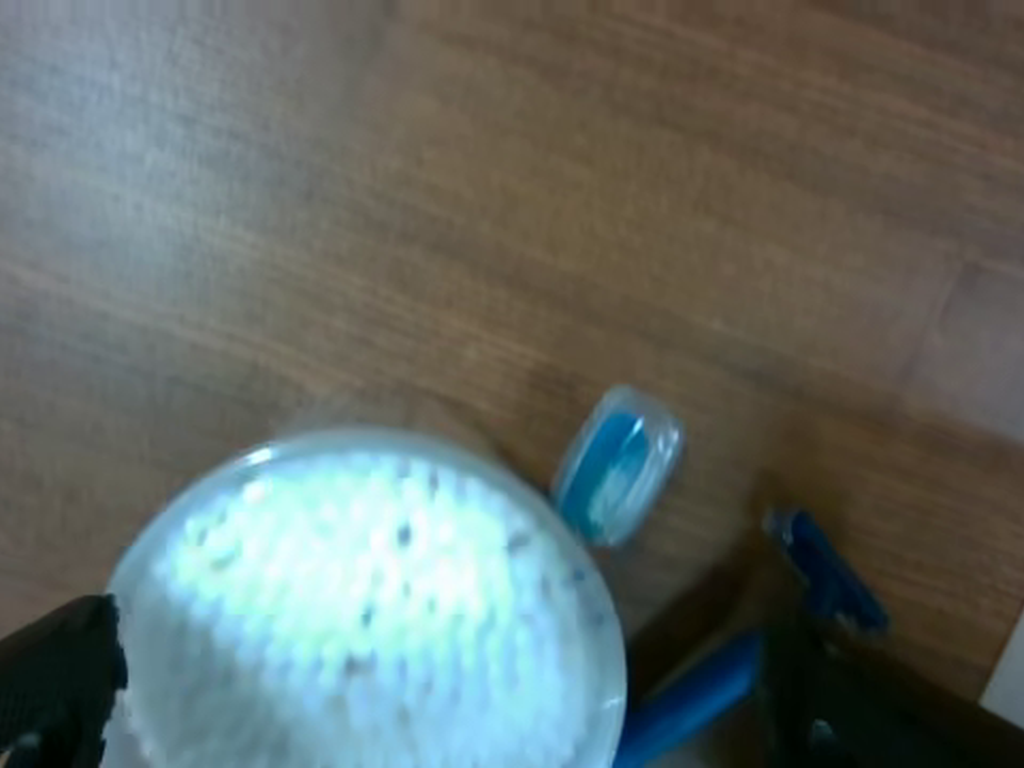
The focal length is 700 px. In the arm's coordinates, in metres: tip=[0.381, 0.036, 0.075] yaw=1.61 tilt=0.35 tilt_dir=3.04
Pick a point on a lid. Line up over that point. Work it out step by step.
Lid: pixel (376, 598)
Spot straight below the gripper: (420, 478)
Error right in the picture ~ -0.009 m
Error up in the picture ~ 0.000 m
Picture right, in the arm's axes = (cos(yaw), sin(yaw)) = (cos(1.61), sin(1.61)) = (-0.039, 0.999)
Picture up, in the arm's axes = (-sin(yaw), cos(yaw)) = (-0.999, -0.039)
Move = error right * picture right + error up * picture up = -0.009 * (-0.039, 0.999) + 0.000 * (-0.999, -0.039) = (0.000, -0.009) m
New position = tip + move = (0.381, 0.036) + (0.000, -0.009) = (0.381, 0.027) m
Distance to move = sqrt(0.000**2 + (-0.009)**2) = 0.009 m
Lined up before the move (within 0.02 m)? 0.009 < 0.02, so yes
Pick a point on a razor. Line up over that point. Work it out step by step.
Razor: pixel (824, 566)
Spot straight below the gripper: (420, 478)
Error right in the picture ~ 0.107 m
Error up in the picture ~ -0.023 m
Picture right, in the arm's axes = (cos(yaw), sin(yaw)) = (cos(1.61), sin(1.61)) = (-0.039, 0.999)
Picture up, in the arm's axes = (-sin(yaw), cos(yaw)) = (-0.999, -0.039)
Move = error right * picture right + error up * picture up = 0.107 * (-0.039, 0.999) + (-0.023) * (-0.999, -0.039) = (0.019, 0.108) m
New position = tip + move = (0.381, 0.036) + (0.019, 0.108) = (0.400, 0.144) m
Distance to move = sqrt(0.019**2 + 0.108**2) = 0.110 m
Lined up before the move (within 0.02 m)? 0.110 >= 0.02, so no
